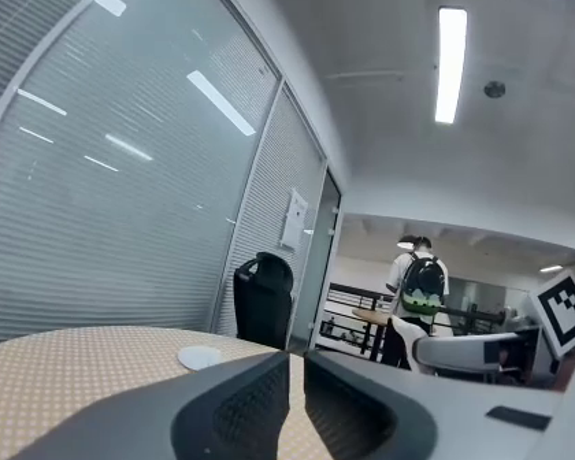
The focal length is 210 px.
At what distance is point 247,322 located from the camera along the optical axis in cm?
96.4

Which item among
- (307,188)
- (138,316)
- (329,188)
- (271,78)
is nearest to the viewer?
(138,316)

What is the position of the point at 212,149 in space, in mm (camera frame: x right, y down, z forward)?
(-357, -391, 947)

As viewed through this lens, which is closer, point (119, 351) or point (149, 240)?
point (119, 351)

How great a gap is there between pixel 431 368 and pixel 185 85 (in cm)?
111.8

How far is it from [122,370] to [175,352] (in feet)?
0.584

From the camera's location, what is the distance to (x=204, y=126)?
0.881 meters

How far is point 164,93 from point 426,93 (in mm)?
2774

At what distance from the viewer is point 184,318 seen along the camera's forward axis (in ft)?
2.868

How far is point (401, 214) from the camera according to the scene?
8.746ft

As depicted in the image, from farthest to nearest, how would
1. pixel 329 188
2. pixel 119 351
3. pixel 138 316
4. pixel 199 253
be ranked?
pixel 329 188 → pixel 199 253 → pixel 138 316 → pixel 119 351

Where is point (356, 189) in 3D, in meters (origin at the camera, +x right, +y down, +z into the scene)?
(1.044, -0.624, 3.051)

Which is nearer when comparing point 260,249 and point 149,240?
point 149,240

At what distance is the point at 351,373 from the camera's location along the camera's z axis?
0.071 meters

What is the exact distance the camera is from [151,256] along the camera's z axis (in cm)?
72.7

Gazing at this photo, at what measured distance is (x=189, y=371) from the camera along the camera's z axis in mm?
416

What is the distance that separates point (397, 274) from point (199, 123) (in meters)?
1.818

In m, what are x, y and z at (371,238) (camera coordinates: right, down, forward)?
(1.696, 0.161, 3.994)

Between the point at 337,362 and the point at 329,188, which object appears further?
the point at 329,188

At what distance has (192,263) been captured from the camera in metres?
0.911

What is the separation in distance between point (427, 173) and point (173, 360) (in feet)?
11.172

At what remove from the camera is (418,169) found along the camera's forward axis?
8.888 feet

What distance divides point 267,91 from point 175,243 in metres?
1.107
